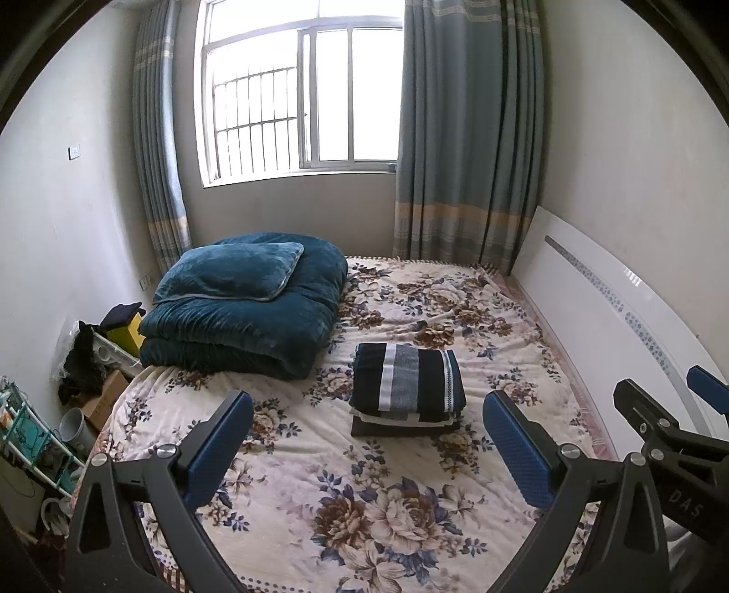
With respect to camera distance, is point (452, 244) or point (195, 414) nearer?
point (195, 414)

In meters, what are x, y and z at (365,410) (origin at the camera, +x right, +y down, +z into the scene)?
(-0.004, 0.251, 0.662)

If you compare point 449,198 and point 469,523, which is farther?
point 449,198

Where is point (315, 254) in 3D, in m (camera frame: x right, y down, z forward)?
(-0.230, -0.245, 1.214)

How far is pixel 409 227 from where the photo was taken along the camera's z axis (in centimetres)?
162.1

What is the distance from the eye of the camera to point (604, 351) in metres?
0.774

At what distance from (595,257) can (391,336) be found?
37.96 inches

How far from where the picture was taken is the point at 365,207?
1.657 metres

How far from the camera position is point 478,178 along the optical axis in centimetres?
141.4

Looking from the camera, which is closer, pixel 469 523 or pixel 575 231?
pixel 469 523

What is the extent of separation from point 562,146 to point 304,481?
1.869 meters

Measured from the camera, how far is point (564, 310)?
3.496 feet

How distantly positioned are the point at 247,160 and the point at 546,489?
2216mm

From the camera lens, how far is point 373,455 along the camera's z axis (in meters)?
0.694

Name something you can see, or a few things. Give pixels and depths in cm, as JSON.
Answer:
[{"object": "bed", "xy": [319, 479], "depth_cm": 62.4}]

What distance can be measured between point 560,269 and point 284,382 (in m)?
1.338

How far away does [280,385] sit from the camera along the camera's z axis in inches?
34.40

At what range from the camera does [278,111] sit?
1499 mm
